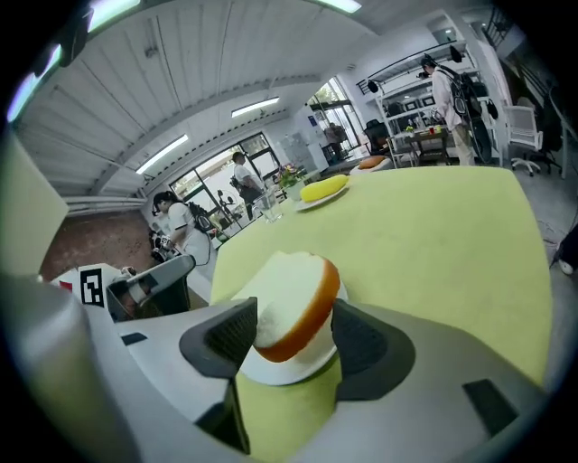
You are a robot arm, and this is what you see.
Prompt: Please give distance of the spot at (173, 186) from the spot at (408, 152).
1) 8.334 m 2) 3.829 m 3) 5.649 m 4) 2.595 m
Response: 3

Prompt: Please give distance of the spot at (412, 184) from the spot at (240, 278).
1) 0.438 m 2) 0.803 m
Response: 1

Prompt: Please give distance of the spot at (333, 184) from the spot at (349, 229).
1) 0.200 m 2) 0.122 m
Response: 1

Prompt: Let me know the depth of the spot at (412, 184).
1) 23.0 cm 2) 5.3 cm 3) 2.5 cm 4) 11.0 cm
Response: 1

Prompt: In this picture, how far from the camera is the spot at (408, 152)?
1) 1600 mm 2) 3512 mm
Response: 1

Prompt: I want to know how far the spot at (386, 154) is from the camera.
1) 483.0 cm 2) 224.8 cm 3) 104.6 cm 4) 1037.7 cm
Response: 2

